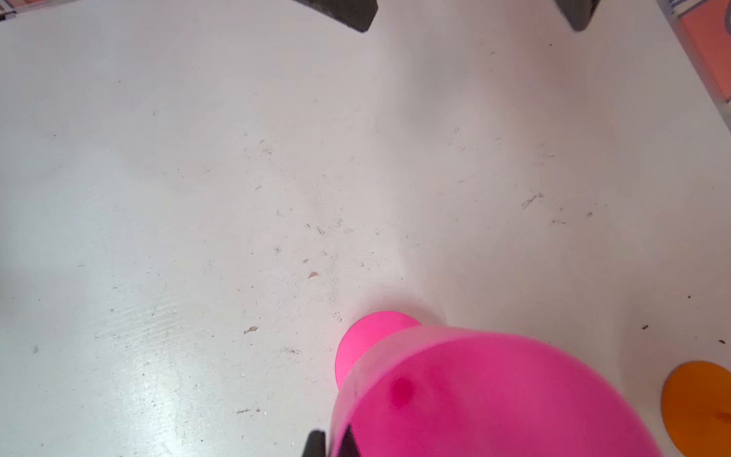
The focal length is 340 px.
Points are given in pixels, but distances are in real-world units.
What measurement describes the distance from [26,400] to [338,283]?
0.249m

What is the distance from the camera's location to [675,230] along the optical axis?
33.3cm

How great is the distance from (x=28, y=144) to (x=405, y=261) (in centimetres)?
33.7

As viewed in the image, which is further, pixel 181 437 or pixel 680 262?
pixel 680 262

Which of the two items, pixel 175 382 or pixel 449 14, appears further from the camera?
pixel 449 14

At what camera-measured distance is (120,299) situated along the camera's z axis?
0.802ft

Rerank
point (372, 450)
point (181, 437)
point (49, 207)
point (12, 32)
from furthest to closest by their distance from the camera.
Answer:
point (12, 32), point (49, 207), point (181, 437), point (372, 450)

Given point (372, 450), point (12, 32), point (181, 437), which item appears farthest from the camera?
point (12, 32)

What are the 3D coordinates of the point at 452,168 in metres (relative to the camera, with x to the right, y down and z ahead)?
(0.074, -0.049, 0.316)

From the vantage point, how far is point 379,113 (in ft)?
1.048

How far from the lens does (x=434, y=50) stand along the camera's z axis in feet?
1.130

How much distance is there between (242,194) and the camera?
281 millimetres

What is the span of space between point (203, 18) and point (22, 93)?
171mm

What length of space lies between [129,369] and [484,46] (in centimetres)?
40.9

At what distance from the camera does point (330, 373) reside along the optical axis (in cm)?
25.6

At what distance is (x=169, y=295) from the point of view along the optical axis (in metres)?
0.251

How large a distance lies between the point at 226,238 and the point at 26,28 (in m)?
0.269

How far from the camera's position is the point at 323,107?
1.025 ft

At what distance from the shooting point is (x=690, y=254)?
32.9 cm

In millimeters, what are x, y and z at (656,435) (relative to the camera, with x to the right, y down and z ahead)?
(224, 152, 284)

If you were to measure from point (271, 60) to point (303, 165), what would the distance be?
101 millimetres

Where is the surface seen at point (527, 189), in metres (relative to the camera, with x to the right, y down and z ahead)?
(0.139, -0.030, 0.321)

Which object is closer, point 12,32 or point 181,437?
point 181,437
